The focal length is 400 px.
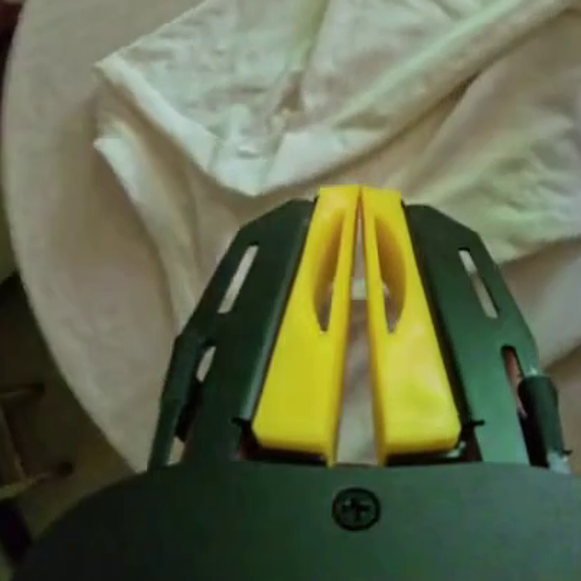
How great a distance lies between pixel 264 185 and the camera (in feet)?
0.64

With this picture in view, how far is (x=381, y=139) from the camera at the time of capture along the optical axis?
178 mm

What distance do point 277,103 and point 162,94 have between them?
74mm

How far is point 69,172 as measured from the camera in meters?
0.24

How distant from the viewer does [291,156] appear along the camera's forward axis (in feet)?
0.63

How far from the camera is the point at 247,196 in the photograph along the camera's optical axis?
200 mm

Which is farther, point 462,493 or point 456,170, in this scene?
point 456,170

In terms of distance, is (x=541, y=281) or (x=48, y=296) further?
(x=48, y=296)

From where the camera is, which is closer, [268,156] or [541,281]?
[541,281]

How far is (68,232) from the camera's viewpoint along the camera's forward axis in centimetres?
23.9

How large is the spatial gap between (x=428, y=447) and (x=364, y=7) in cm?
21.5

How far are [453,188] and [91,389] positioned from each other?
9.04 inches

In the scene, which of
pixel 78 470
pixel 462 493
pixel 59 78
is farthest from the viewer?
pixel 78 470

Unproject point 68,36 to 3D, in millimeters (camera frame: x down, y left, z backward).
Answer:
(-181, 183, -252)

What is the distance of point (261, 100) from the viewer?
0.20m

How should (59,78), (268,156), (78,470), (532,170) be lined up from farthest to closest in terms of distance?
(78,470)
(59,78)
(268,156)
(532,170)

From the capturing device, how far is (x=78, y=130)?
240 mm

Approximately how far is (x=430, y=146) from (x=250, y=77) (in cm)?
10.6

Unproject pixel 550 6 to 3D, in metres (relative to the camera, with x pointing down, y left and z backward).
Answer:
(-0.141, -0.131, -0.143)

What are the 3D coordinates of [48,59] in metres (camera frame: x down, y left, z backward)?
(-0.165, 0.200, -0.257)

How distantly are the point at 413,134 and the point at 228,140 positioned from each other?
95 mm

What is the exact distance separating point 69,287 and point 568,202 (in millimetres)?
277

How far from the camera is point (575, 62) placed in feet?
0.47
